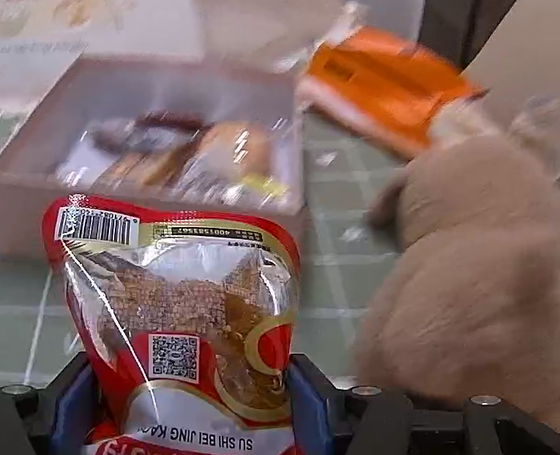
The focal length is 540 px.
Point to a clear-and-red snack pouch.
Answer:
(184, 327)

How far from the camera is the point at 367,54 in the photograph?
48.4 centimetres

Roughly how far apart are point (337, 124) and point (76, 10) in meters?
0.29

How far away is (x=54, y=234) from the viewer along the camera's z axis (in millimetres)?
140

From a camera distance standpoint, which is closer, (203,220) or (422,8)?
(203,220)

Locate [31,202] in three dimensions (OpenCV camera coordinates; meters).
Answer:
(-0.151, -0.016, 0.308)

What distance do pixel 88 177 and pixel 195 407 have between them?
33.9cm

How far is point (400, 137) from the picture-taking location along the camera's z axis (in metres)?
0.48

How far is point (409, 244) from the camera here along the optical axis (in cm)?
33.7

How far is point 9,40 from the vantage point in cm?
48.9

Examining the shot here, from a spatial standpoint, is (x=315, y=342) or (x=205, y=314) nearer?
(x=205, y=314)

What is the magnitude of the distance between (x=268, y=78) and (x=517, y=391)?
337 mm

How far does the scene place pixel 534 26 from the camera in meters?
1.13

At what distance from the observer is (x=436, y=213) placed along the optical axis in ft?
1.05

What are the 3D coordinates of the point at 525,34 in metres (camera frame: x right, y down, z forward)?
(0.599, -0.452, 1.155)

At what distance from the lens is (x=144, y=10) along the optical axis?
0.50 m

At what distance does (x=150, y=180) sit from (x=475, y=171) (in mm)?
228
